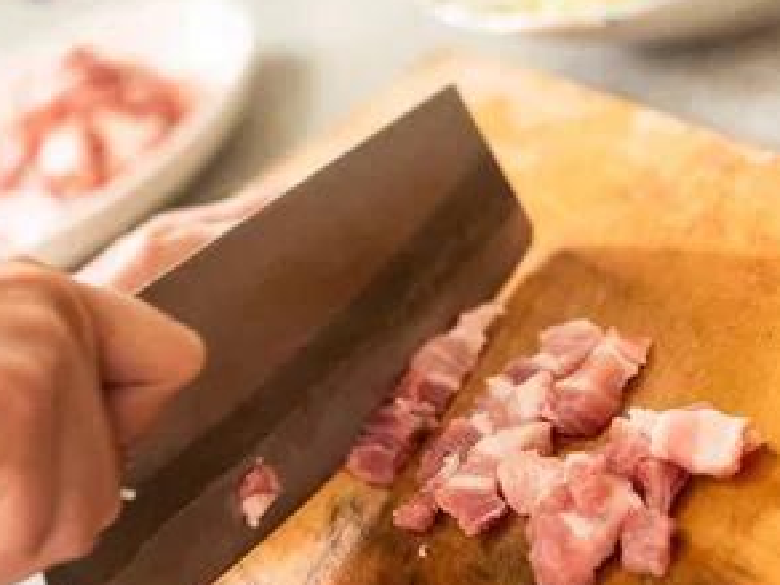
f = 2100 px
Q1. Camera distance of pixel (730, 380)? Answer in inches.
A1. 22.9 inches

Q2. How far does the piece of raw meat at (420, 399) sit from the cleaver knife at (180, 514)? Answer in inches.
A2. 3.1 inches

Q3. Can you tell how far pixel (311, 431) is from the camera? Answer in inches.
A3. 24.4 inches

